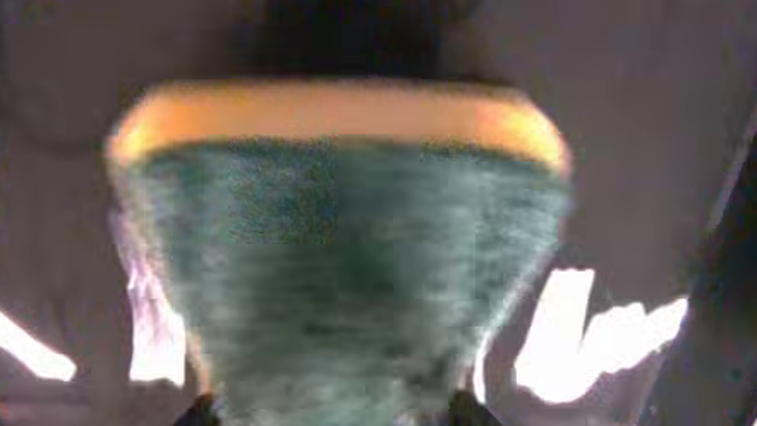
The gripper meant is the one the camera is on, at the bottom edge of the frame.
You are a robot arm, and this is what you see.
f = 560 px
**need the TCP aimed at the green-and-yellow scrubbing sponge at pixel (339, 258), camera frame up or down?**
up

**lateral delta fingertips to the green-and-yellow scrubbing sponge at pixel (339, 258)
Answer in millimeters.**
right 1 millimetre

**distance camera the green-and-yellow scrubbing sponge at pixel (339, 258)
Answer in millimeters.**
about 68 millimetres

